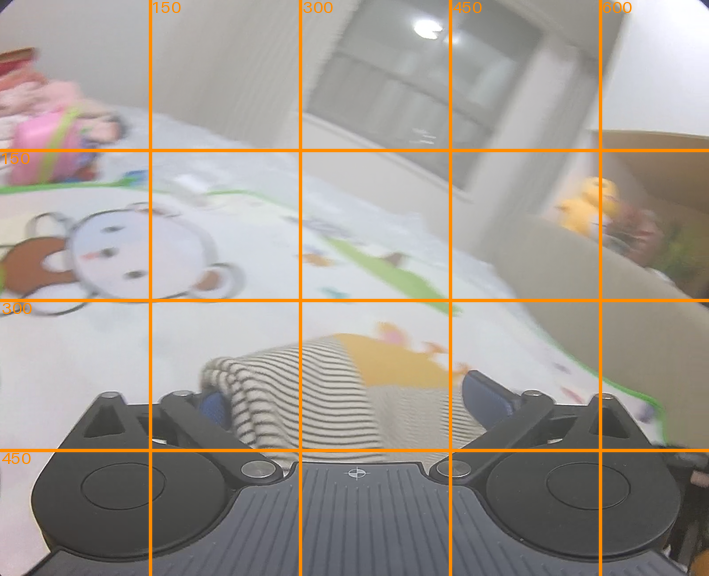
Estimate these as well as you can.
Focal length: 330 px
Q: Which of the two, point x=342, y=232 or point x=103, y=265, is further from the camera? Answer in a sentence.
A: Point x=342, y=232, it's more distant.
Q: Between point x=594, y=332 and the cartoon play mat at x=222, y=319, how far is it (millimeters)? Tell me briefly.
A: About 883 mm apart.
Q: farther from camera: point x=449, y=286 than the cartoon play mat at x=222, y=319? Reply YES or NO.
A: YES
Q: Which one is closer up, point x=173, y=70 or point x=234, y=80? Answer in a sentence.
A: The closer one is point x=173, y=70.
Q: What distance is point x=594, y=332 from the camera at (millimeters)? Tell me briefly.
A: Approximately 721 mm.
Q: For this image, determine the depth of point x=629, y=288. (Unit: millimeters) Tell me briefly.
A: Depth: 656 mm.
